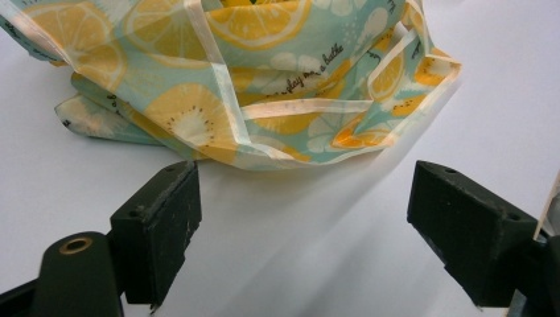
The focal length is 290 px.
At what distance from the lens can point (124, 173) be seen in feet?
0.59

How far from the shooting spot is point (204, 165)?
0.591ft

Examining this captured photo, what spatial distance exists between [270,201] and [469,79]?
18.0cm

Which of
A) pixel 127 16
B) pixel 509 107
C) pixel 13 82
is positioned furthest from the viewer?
pixel 13 82

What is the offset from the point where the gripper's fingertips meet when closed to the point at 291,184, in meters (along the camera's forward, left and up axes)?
(0.057, 0.003, -0.008)

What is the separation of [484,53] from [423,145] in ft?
0.41

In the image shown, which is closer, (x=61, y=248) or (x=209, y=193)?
(x=61, y=248)

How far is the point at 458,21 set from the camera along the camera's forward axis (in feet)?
0.87

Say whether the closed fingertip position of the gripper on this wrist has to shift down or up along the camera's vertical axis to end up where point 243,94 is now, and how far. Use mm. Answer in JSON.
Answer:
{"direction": "up", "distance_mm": 42}

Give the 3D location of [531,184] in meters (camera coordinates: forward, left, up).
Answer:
(0.166, -0.147, -0.015)

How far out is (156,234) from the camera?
67 millimetres

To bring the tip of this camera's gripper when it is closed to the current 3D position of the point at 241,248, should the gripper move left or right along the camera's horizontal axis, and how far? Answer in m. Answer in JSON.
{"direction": "left", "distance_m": 0.030}

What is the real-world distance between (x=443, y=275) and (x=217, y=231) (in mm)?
117

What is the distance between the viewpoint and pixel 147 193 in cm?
7.4

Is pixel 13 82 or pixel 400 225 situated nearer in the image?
pixel 400 225

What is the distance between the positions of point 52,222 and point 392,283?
18.7cm

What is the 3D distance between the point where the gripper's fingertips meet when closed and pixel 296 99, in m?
0.06

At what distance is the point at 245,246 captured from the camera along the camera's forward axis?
15.1cm

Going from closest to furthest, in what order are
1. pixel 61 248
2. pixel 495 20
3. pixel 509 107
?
pixel 61 248 < pixel 509 107 < pixel 495 20

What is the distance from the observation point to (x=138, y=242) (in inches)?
2.54

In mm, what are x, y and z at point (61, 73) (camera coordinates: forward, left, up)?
(234, 180, 70)

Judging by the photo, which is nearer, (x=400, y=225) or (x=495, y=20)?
(x=400, y=225)

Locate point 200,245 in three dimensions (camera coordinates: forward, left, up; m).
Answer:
(0.152, 0.042, -0.046)

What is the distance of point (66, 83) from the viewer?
22.7 centimetres

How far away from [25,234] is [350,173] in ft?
0.61

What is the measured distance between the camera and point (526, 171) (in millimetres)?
170

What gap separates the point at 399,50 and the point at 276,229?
14.8cm
